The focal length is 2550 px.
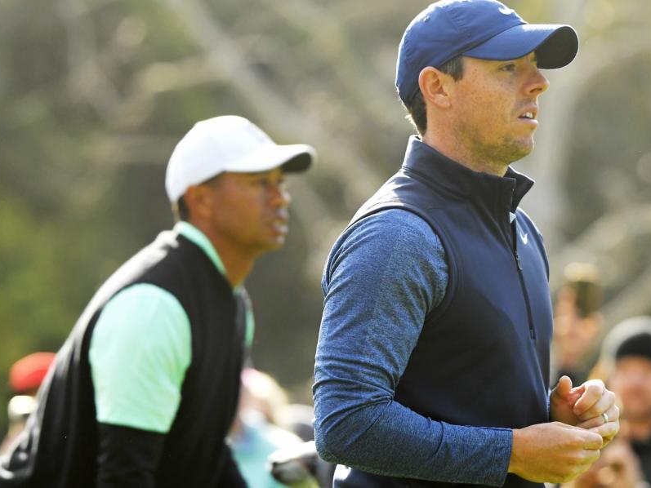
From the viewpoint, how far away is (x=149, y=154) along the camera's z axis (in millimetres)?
47677

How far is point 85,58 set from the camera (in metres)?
49.5

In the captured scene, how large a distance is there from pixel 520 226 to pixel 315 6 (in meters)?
38.0

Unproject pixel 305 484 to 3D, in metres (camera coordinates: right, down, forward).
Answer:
(-0.07, 0.87, 9.25)

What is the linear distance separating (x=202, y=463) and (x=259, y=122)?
110 feet

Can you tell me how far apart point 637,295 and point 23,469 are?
28.3 m

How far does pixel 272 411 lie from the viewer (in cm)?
1641

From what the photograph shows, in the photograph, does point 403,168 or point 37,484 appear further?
point 37,484

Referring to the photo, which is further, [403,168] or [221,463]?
[221,463]

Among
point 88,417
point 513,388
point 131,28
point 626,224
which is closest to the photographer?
point 513,388

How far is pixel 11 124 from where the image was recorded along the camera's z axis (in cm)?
4816

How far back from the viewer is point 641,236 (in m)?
40.2

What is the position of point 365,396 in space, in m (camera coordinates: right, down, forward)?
(0.10, 0.37, 6.14)

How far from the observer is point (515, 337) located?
6.50 meters

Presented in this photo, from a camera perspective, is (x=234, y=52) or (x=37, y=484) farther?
(x=234, y=52)

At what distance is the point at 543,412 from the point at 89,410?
9.60 feet

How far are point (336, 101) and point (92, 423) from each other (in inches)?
1344

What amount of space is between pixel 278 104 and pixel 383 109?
214cm

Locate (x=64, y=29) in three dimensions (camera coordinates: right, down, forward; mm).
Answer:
(-5174, -4244, 50469)

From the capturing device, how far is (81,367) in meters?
9.30

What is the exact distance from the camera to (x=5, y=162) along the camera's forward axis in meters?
47.6

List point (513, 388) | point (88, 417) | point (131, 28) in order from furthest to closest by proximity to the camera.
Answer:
point (131, 28) → point (88, 417) → point (513, 388)

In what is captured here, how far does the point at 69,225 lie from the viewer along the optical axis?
1854 inches
